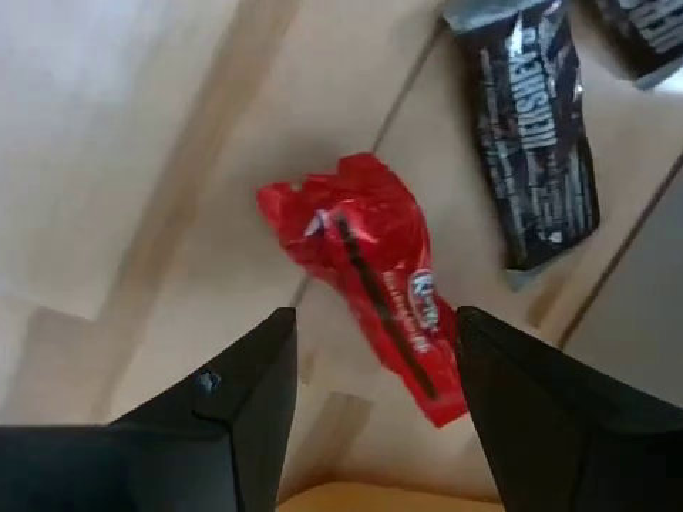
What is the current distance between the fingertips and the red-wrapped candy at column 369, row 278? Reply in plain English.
The red-wrapped candy at column 369, row 278 sits 14 mm from the gripper's fingertips.
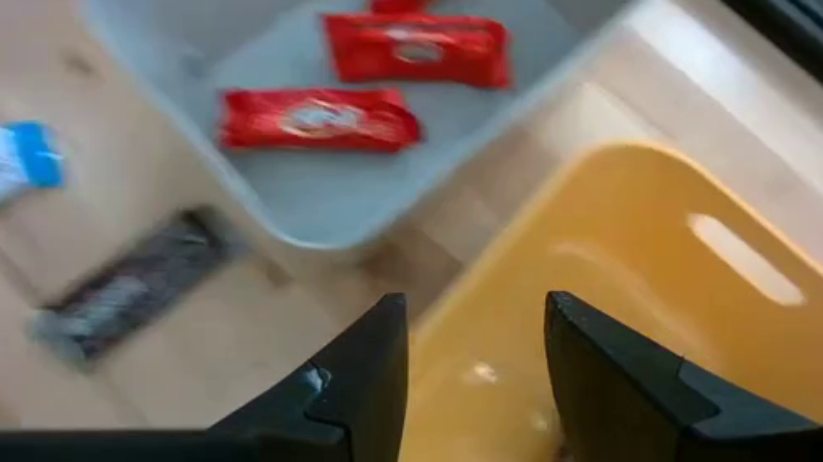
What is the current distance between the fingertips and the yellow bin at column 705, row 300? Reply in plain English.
The yellow bin at column 705, row 300 sits 154 mm from the gripper's fingertips.
